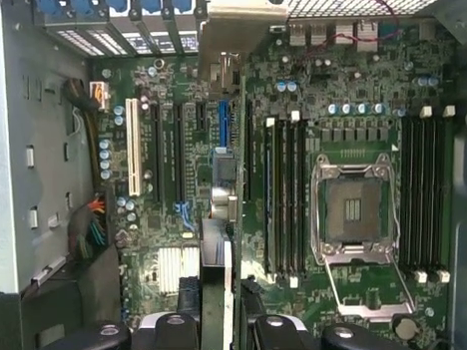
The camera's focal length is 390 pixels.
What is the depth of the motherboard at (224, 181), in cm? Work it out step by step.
True size ≈ 31.7 cm
Endpoints: (101, 179), (450, 185)
Apparent size = √((450 − 101)² + (185 − 179)²) = 349 px
Distance from the camera = focal length × true size / apparent size = 390 × 31.7 / 349 = 35.4 cm
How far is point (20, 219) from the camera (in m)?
0.228
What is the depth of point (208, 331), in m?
0.127
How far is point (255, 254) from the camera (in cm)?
36.4
